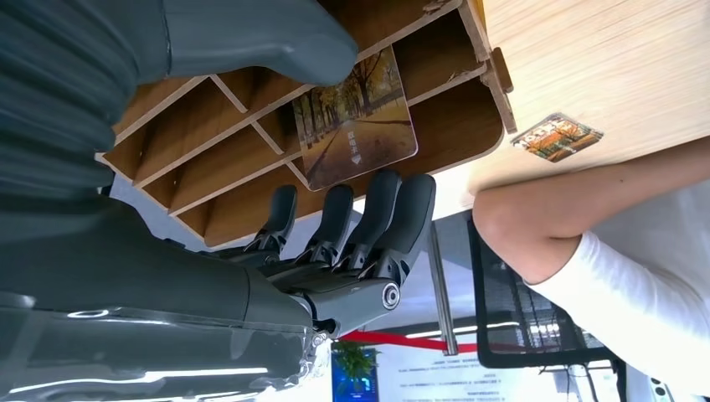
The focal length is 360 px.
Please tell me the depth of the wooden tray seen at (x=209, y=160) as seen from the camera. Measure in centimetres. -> 18 cm
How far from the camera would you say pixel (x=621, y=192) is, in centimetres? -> 38 cm
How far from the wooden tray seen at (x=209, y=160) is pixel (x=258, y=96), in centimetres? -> 6 cm
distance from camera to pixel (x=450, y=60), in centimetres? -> 11 cm
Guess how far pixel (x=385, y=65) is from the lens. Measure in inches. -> 5 in
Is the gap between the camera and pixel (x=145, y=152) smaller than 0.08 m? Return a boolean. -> false
